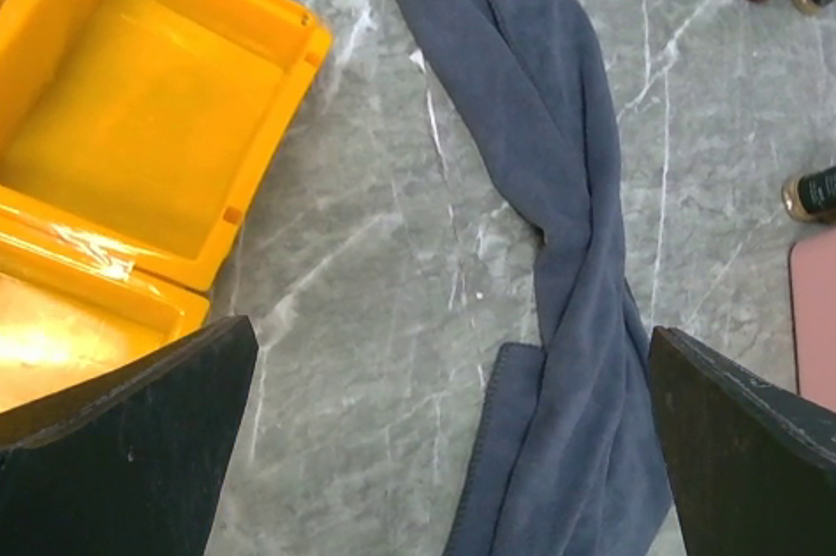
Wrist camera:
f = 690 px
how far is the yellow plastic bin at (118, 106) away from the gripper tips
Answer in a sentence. The Euclidean distance from the gripper fingertips to the yellow plastic bin at (118, 106) is 289 millimeters.
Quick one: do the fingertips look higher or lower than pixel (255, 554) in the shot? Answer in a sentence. In the shot, the fingertips appear higher than pixel (255, 554).
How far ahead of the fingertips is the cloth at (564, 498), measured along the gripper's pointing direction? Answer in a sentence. The approach-axis offset between the TCP and the cloth at (564, 498) is 69 millimeters.
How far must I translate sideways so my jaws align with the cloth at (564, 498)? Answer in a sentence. The lateral move that lines the hand up with the cloth at (564, 498) is 56 millimeters to the right.
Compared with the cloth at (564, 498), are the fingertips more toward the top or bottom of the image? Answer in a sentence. The fingertips are closer to the top edge than the cloth at (564, 498).
